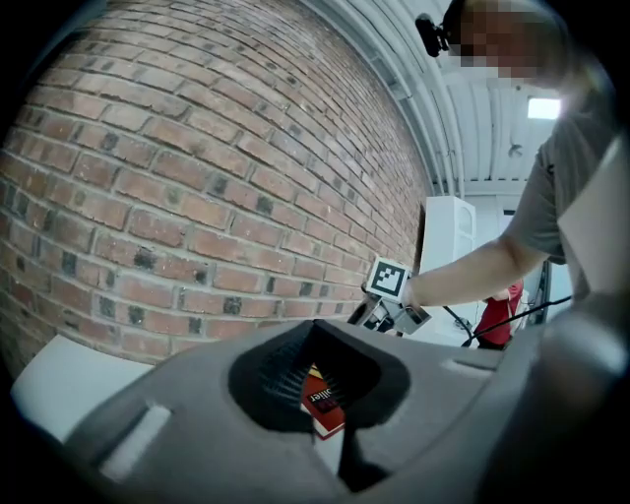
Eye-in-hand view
Distance of the surface at 238,199 from the lens?
[a] 282 millimeters
[b] 535 millimeters
[c] 149 millimeters
[d] 79 millimeters
[a]

The surface at 444,220 from the surface at 269,253, distance?
[a] 1424 millimeters
[b] 2304 millimeters
[a]

What's the camera depth reading for the surface at 269,253?
[a] 243 millimeters
[b] 340 millimeters
[b]

Estimate how far from the lens the surface at 269,216 is.
[a] 601 millimeters
[b] 331 millimeters
[b]

Could you check if the surface at 301,179 is closer to the camera than 240 millimeters?
[a] Yes
[b] No
[b]

Work out how far the surface at 316,187 is from the camera's viewpoint.
[a] 412 millimeters
[b] 231 millimeters
[c] 736 millimeters
[d] 1316 millimeters
[a]

Estimate depth: the surface at 444,220.
[a] 1649 millimeters
[b] 1030 millimeters
[b]

Please report the distance between the lens and the surface at 387,205.
[a] 1497 millimeters
[b] 724 millimeters
[c] 350 millimeters
[d] 3097 millimeters
[b]

